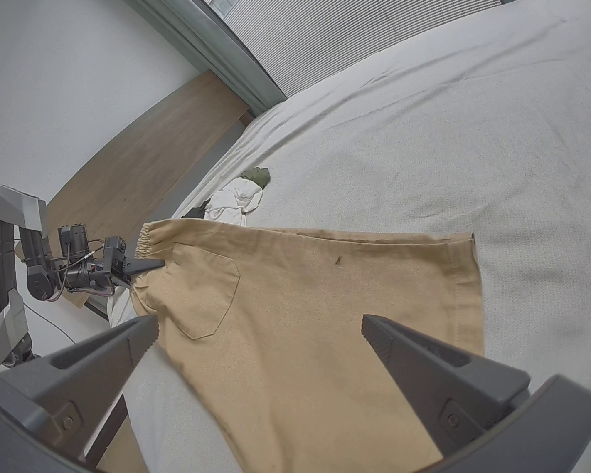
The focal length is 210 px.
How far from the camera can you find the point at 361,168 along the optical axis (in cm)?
33.7

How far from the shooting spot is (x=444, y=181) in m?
0.226

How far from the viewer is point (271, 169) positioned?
0.565 m

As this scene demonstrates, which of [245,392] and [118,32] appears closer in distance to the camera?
[245,392]

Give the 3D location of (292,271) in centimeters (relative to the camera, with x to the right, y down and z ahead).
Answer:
(-0.3, 4.0, 24.7)

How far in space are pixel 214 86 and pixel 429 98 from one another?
1290 mm

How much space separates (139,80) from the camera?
0.824m

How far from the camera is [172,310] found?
0.261m

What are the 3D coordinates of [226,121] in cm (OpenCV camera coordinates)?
(-41.0, -70.4, 116.3)

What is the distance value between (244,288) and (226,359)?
0.285 feet

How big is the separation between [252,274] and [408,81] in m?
0.531

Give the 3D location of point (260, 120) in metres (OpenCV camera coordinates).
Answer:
(-0.190, -0.684, 1.147)

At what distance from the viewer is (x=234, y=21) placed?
34.08 inches

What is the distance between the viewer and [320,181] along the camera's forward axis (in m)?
0.388

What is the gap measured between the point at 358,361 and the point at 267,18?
1.459 meters

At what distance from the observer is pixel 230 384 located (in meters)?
0.199

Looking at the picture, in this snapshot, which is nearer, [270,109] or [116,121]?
[116,121]

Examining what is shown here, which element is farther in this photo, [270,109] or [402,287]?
[270,109]

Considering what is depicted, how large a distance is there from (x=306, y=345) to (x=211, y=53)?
1.493 meters

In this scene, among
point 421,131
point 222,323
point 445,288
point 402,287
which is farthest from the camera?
point 421,131

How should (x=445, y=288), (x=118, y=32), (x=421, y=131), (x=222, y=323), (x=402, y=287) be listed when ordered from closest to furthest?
(x=445, y=288) < (x=402, y=287) < (x=222, y=323) < (x=421, y=131) < (x=118, y=32)

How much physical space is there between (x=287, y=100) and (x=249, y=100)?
0.304 meters

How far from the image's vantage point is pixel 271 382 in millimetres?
192
